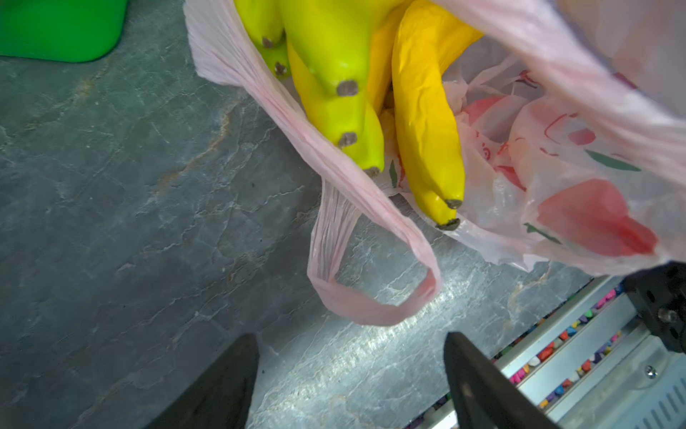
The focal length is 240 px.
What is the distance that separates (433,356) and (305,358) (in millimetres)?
103

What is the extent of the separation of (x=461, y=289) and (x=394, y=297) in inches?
2.34

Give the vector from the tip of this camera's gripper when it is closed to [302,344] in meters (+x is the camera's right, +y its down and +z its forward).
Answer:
(-0.034, 0.045, 0.091)

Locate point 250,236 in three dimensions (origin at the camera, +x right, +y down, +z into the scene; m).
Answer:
(-0.076, 0.019, 0.194)

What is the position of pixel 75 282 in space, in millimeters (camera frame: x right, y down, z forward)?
(-197, 48, 175)

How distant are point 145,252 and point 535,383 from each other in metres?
0.335

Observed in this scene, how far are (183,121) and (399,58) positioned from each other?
0.181 meters

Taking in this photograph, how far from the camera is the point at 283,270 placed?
192 millimetres

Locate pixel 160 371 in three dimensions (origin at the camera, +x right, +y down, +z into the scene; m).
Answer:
(-0.133, 0.108, 0.172)

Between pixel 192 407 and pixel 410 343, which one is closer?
pixel 192 407

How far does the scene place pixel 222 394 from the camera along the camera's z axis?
2.80 inches

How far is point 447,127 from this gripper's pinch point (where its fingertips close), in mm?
107

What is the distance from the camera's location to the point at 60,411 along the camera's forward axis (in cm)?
16.2

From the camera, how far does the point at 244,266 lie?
19.0cm

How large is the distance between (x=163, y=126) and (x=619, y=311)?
437mm

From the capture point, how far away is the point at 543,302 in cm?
21.4

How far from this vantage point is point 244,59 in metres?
0.101

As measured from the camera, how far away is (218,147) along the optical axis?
0.660 ft

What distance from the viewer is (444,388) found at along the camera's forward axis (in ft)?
0.632

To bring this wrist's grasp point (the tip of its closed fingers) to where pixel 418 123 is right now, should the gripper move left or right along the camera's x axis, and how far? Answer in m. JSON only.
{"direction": "right", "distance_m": 0.037}

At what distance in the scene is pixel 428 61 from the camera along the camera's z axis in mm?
125

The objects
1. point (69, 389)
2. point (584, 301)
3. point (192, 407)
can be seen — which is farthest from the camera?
point (584, 301)

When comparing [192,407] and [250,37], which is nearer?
[192,407]

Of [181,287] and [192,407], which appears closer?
[192,407]

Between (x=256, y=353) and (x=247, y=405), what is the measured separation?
0.052ft

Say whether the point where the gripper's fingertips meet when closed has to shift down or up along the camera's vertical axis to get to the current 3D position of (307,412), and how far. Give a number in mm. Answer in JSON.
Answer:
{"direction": "down", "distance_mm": 90}

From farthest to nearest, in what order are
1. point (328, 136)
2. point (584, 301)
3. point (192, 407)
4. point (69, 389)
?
point (584, 301) > point (69, 389) > point (328, 136) > point (192, 407)
